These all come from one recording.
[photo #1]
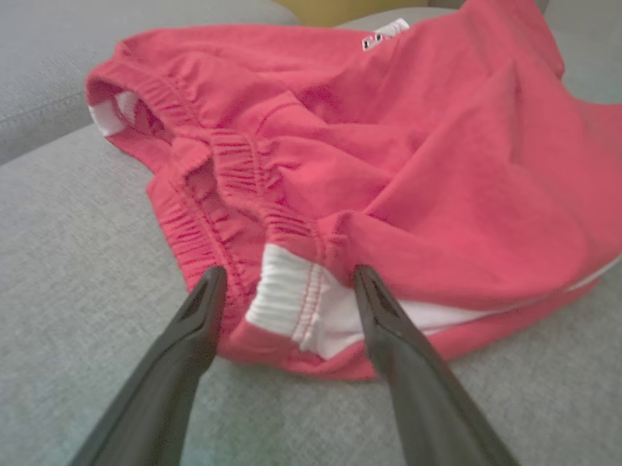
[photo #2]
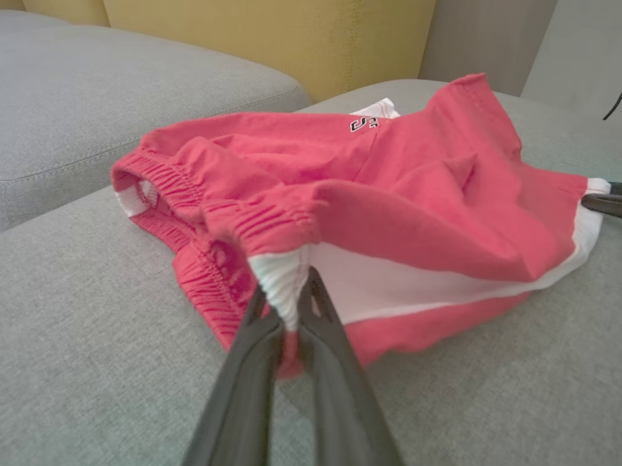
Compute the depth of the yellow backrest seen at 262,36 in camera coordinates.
707 mm.
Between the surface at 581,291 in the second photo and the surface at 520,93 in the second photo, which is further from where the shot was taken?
The surface at 520,93 in the second photo.
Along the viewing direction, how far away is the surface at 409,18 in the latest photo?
668 mm.
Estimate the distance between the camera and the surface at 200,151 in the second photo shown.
172 mm.
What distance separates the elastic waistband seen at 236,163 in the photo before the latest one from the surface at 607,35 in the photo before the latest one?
1067 mm.
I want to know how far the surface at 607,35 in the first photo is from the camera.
779 mm.
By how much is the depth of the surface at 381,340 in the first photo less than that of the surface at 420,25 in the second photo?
629 mm.
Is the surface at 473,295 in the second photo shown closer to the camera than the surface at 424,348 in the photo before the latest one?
No.
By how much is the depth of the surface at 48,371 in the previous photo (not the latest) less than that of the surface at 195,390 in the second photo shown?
29 mm.
